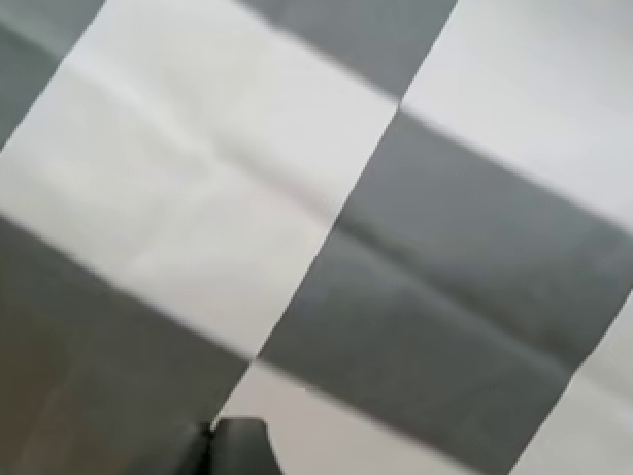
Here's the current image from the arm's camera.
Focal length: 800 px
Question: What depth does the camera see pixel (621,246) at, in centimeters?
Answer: Around 44 centimeters

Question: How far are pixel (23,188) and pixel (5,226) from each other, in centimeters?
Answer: Around 2 centimeters

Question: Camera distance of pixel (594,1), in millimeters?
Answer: Around 463 millimeters

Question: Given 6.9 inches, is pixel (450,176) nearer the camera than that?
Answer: Nope

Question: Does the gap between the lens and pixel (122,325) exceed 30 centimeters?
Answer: Yep

